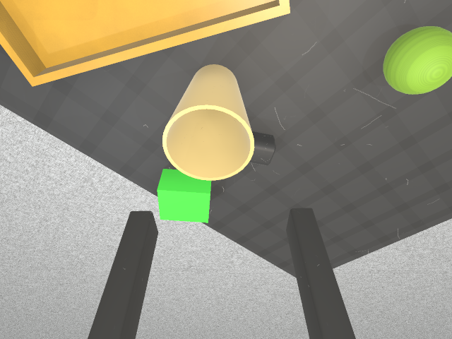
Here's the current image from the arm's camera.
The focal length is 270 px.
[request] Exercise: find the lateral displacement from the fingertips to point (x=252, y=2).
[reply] 0.027 meters right.
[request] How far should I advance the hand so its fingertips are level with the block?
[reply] 0.146 meters.
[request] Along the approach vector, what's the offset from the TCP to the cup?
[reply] 0.141 meters.
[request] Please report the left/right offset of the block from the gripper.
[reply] 0.050 meters left.
